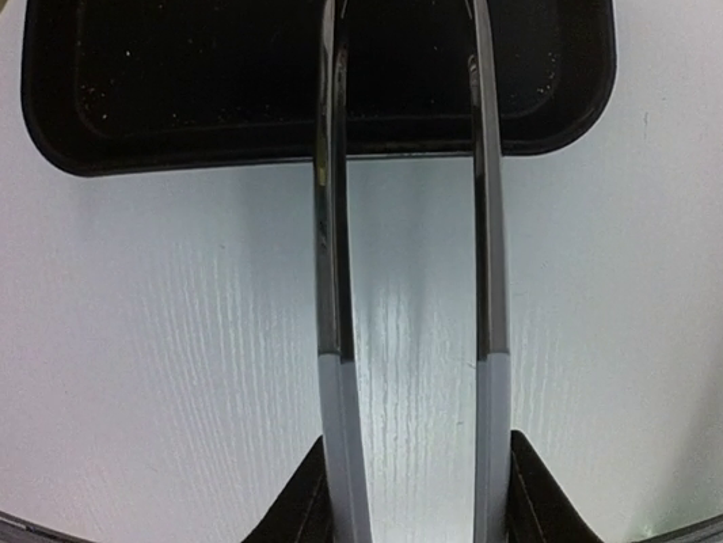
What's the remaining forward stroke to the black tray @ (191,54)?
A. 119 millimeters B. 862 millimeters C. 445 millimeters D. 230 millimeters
A. 119 millimeters
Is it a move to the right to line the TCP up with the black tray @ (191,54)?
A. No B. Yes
A. No
